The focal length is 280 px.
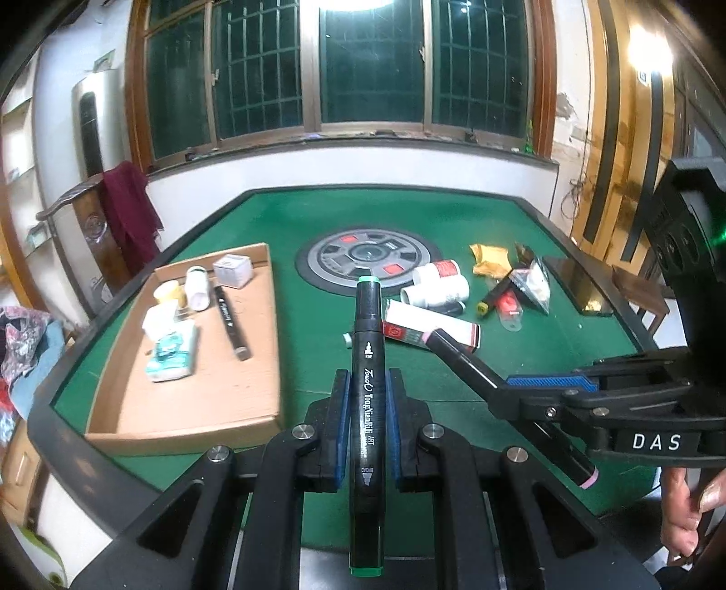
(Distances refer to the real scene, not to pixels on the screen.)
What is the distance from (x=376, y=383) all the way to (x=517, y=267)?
328 mm

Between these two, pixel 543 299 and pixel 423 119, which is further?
pixel 423 119

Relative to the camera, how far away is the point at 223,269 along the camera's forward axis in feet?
1.112

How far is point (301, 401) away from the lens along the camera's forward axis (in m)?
0.226

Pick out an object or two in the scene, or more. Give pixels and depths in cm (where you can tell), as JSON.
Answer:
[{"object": "red cloth", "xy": [129, 213]}, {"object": "green table", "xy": [522, 227], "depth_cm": 54.3}, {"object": "dark box", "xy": [576, 282], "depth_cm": 35.2}, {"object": "cardboard tray", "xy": [213, 409], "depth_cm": 21.0}, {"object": "long white box", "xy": [431, 327]}, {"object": "yellow-capped marker", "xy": [495, 295], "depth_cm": 29.8}]

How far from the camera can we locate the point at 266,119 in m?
1.300

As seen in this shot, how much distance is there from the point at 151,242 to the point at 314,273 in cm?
97.1

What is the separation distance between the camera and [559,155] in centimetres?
110.6

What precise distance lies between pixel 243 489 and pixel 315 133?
1572 mm

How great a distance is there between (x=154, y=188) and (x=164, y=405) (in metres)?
1.887

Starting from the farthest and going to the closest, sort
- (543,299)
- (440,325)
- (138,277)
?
(138,277) → (543,299) → (440,325)

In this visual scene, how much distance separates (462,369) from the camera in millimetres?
154

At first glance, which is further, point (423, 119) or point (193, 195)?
point (193, 195)

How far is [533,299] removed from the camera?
11.78 inches

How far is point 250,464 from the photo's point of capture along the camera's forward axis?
0.228 ft

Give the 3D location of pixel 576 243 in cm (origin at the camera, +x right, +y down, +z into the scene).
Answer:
(130.7, -39.4, 129.7)

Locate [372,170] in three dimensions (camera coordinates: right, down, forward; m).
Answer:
(0.046, -0.699, 1.300)

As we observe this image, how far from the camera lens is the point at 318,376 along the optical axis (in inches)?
9.77
